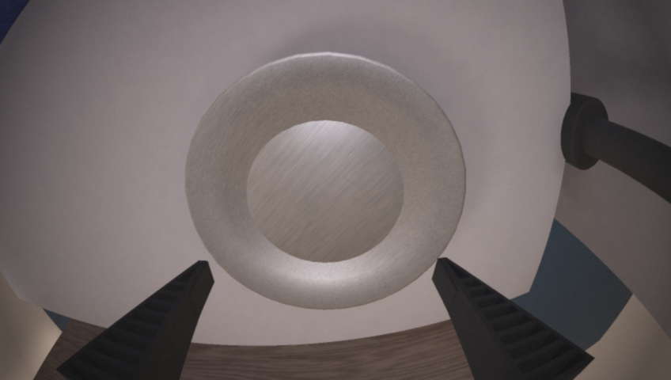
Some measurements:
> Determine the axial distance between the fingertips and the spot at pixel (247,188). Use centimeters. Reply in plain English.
Depth-wise, along the approach, the spot at pixel (247,188) lies in front of the fingers by 13 centimeters.
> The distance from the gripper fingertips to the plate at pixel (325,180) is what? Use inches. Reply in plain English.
The plate at pixel (325,180) is located 5 inches from the end effector's fingertips.
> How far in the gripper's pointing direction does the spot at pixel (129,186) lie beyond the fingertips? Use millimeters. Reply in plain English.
Measured along the approach axis, the fingertips are short of the spot at pixel (129,186) by 135 millimeters.
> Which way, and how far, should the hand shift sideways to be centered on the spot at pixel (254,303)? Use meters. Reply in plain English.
To be in line with the spot at pixel (254,303), the fingertips should slide 0.09 meters to the left.
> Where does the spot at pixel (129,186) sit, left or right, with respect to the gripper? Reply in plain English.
In the photo, the spot at pixel (129,186) is found to the left of the gripper.
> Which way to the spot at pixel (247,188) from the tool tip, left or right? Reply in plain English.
With respect to the fingers, the spot at pixel (247,188) is located on the left.
